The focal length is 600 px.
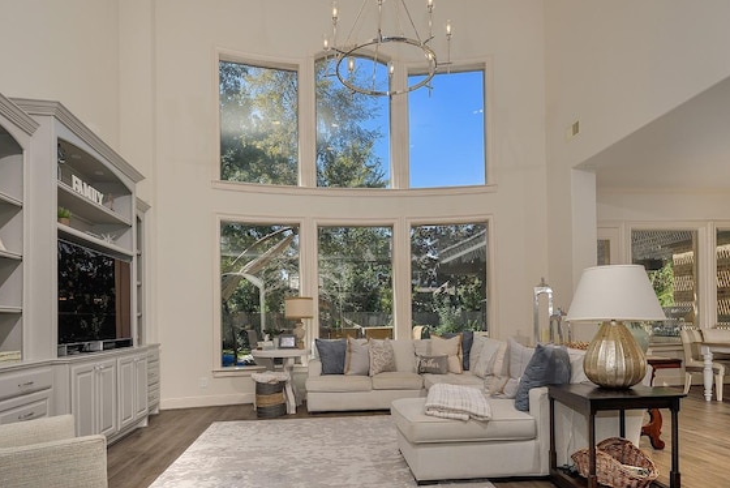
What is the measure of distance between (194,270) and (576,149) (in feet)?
15.5

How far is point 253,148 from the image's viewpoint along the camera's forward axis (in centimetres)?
784

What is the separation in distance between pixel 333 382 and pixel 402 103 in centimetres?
388

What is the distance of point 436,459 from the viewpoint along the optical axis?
3.88m

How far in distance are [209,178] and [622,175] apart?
5.13m

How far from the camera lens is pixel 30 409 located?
384 cm

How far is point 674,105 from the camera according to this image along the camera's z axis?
16.0 feet

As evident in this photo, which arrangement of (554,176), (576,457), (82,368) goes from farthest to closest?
(554,176)
(82,368)
(576,457)

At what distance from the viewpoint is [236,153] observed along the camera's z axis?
7.76m

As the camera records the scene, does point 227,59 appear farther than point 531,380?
Yes

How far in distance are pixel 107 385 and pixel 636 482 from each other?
13.1 ft

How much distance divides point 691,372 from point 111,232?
23.6 ft

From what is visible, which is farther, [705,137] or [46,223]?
[705,137]

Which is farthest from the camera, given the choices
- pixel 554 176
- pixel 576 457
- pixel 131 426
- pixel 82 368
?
pixel 554 176

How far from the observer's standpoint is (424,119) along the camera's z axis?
8.24 metres

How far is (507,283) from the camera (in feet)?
25.9

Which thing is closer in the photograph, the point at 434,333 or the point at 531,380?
the point at 531,380

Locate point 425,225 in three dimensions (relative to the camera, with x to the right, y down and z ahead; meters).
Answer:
(0.82, -0.26, 8.14)

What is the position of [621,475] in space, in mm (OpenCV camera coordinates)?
(1467, 1326, 3447)

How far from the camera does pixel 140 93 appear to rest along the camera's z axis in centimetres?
725

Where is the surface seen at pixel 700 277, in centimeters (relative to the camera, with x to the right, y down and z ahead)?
(490, 49, 879)

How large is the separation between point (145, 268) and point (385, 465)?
3.86 m

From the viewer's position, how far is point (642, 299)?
11.7 feet
